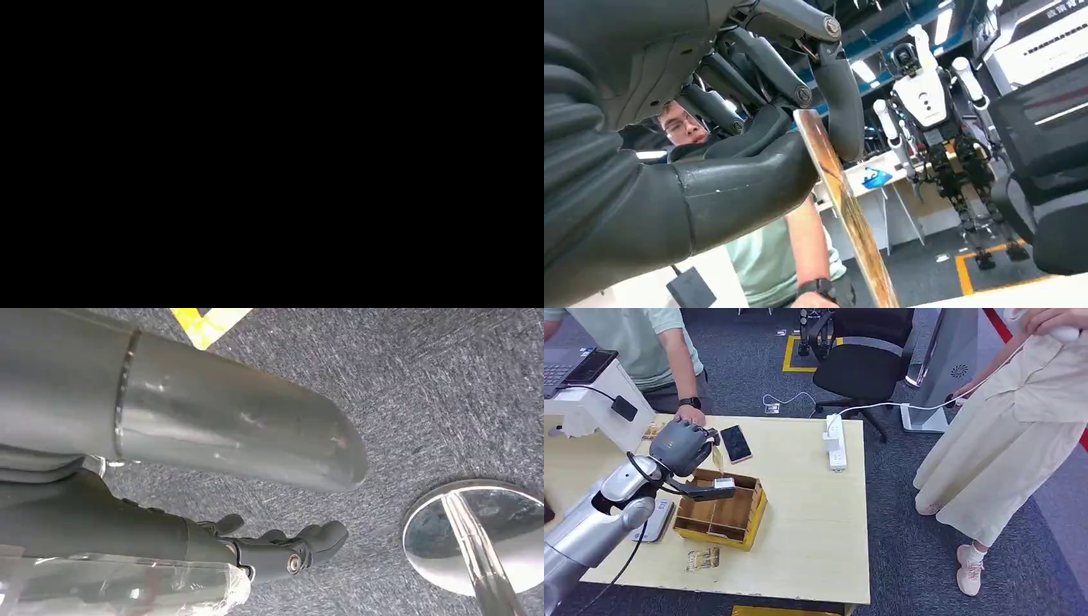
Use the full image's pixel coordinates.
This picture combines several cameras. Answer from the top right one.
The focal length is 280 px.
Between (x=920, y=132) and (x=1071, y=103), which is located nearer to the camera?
(x=1071, y=103)

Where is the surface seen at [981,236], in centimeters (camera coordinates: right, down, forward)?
(126.1, 60.7, 209.0)

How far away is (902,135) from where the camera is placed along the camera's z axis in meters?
1.971

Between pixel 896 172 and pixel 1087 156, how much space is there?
160.8cm

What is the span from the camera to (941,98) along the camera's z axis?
1.753 metres

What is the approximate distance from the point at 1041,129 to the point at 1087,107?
0.163 m

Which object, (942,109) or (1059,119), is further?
(942,109)

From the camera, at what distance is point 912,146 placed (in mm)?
1973

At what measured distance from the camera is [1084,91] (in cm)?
107.9

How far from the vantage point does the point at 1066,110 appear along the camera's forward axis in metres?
1.100

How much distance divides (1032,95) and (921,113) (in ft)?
2.244

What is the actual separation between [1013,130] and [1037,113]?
0.352 feet

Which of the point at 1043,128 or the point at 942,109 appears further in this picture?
the point at 942,109

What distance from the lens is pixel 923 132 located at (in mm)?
1861

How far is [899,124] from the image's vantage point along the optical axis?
1990 mm

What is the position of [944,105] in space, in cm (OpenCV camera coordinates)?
(81.2, -31.9, 174.8)

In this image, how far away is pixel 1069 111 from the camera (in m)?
1.096

